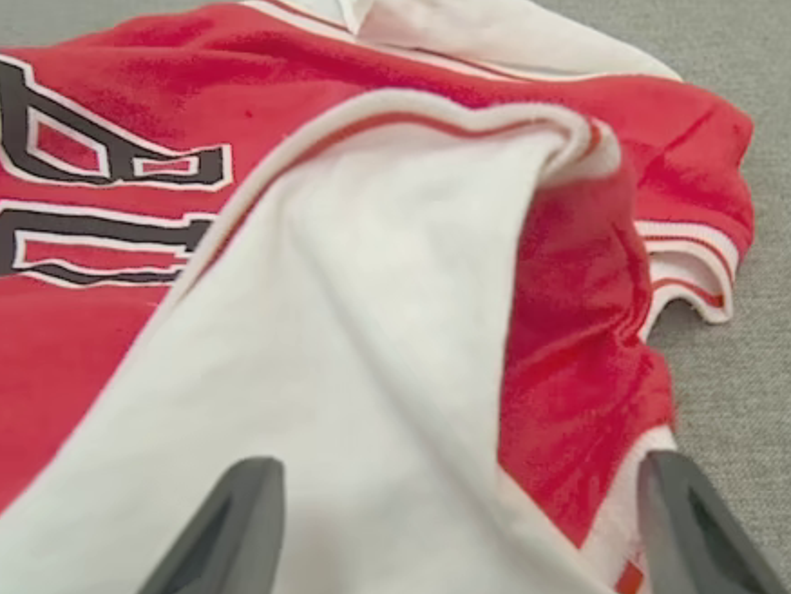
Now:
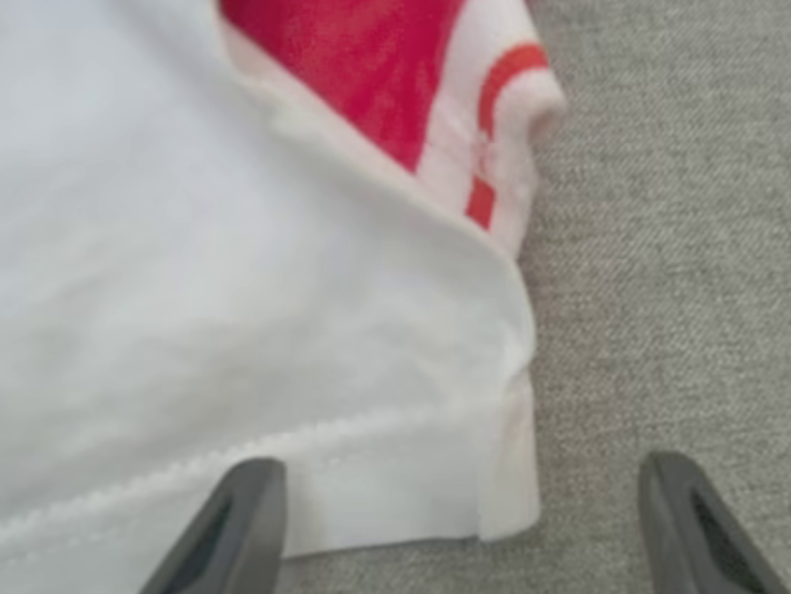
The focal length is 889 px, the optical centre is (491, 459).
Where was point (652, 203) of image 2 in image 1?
hidden
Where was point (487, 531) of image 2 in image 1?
out of view
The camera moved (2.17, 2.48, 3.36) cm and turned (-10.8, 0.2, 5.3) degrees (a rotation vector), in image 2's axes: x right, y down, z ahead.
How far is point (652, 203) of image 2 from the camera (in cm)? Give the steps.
In image 1: hidden, so can't triangulate
Depth: about 14.0 cm
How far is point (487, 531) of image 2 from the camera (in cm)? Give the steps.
In image 1: out of view, so can't triangulate
Depth: about 11.9 cm
